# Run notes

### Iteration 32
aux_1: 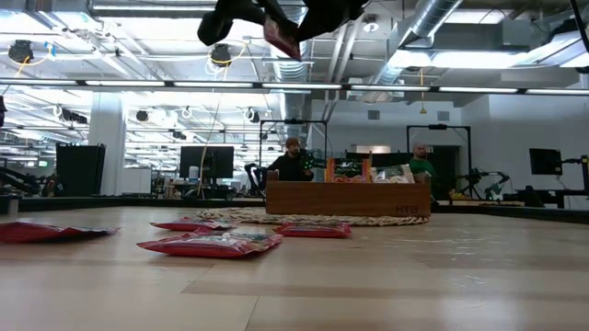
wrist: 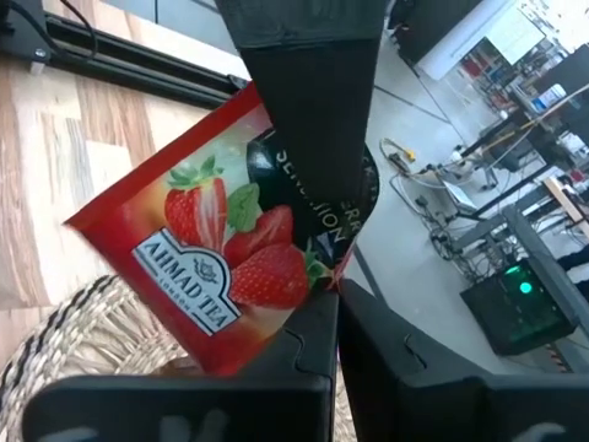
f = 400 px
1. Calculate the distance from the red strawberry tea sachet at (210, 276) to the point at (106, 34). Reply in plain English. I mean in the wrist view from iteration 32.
It comes to 0.52 m.
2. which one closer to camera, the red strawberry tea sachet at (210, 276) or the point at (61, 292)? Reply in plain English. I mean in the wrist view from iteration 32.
The nearer one is the red strawberry tea sachet at (210, 276).

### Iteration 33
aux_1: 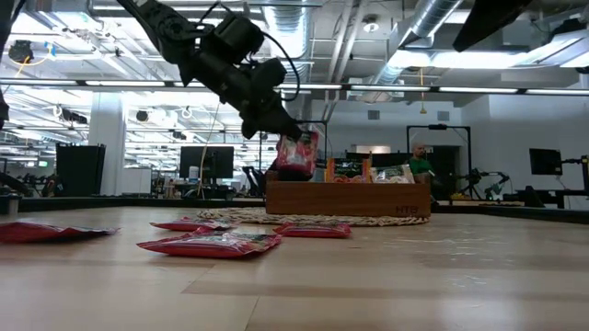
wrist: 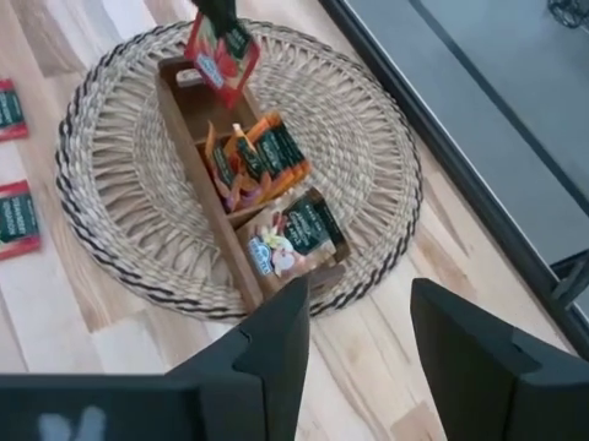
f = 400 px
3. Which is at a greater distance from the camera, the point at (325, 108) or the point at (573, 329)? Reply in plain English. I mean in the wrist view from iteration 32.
The point at (573, 329) is further away.
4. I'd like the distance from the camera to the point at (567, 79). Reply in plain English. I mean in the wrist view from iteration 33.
About 2.00 m.
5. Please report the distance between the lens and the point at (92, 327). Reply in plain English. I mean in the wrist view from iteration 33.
About 0.32 m.
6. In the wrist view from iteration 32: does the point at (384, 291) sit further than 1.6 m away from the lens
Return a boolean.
True
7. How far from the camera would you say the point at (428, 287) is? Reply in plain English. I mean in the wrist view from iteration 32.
That's 2.40 m.
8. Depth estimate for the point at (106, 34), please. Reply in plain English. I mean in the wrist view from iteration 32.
The camera is 0.51 m from the point at (106, 34).
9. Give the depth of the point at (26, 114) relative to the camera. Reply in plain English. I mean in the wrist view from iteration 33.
Estimated at 0.39 m.
